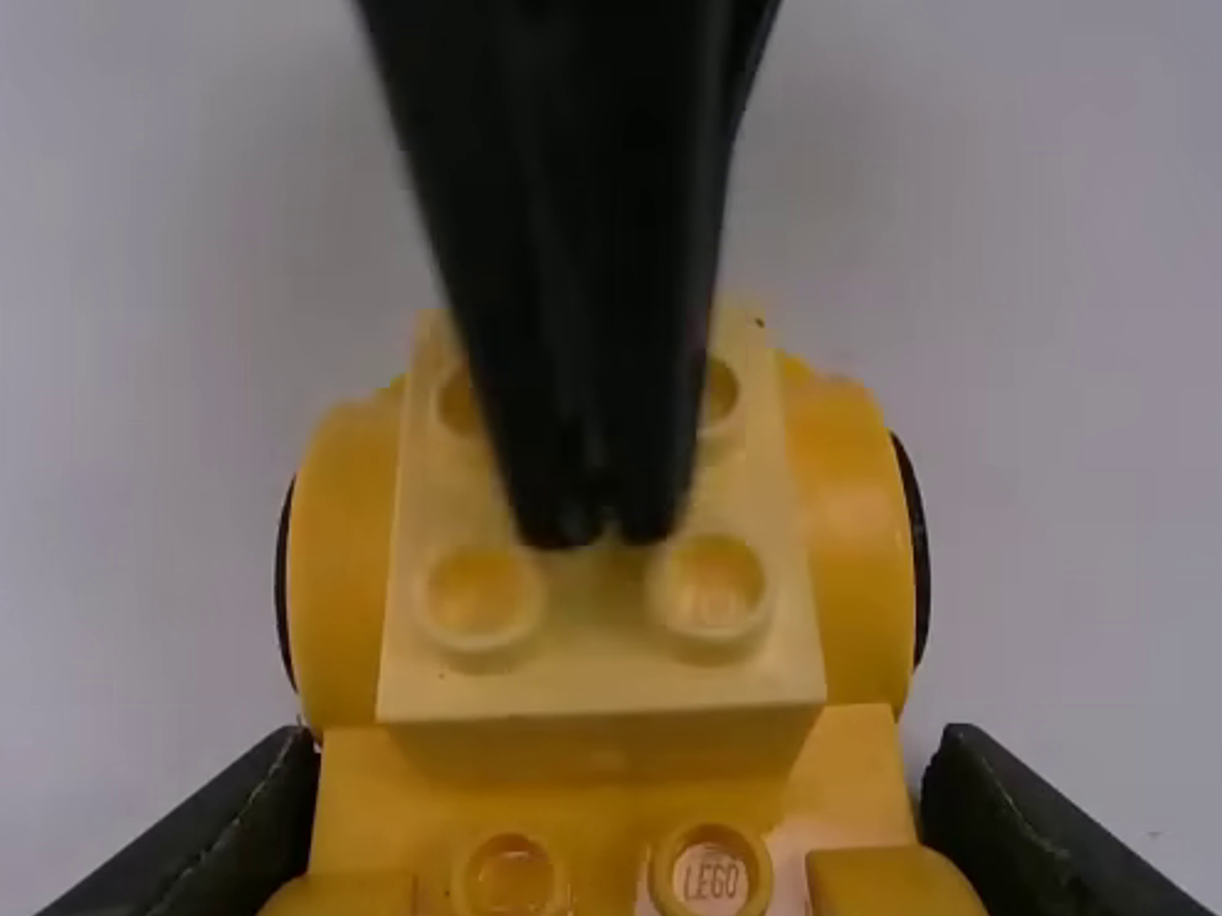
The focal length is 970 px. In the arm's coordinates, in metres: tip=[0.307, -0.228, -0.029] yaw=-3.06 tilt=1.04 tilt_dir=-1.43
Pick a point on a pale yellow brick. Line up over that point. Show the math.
Pale yellow brick: pixel (601, 648)
Spot straight below the gripper: (613, 786)
Error right in the picture ≈ 0.002 m
Error up in the picture ≈ 0.004 m
Picture right, in the arm's axes = (cos(yaw), sin(yaw)) = (cos(-3.06), sin(-3.06)) = (-0.997, -0.082)
Picture up, in the arm's axes = (-sin(yaw), cos(yaw)) = (0.082, -0.997)
Move = error right × picture right + error up × picture up = 0.002 × (-0.997, -0.082) + 0.004 × (0.082, -0.997) = (-0.002, -0.004) m
Goal = tip + move = (0.307, -0.228) + (-0.002, -0.004) = (0.305, -0.232) m
Distance to move = √((-0.002)² + (-0.004)²) = 0.004 m
Lined up before the move (within 0.02 m)? 0.004 < 0.02, so yes
